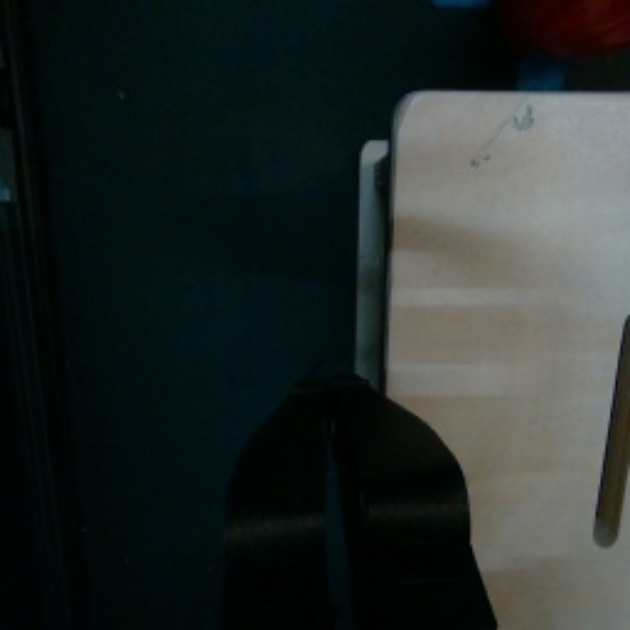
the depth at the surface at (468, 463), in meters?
approximately 0.147 meters
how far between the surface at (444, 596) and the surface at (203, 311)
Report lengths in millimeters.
approximately 228 millimeters
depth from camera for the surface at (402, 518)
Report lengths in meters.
approximately 0.071 meters
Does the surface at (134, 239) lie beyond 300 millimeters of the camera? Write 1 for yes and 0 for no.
0
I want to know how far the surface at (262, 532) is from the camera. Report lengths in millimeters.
approximately 70 millimeters
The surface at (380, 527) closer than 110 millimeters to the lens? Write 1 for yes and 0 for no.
1
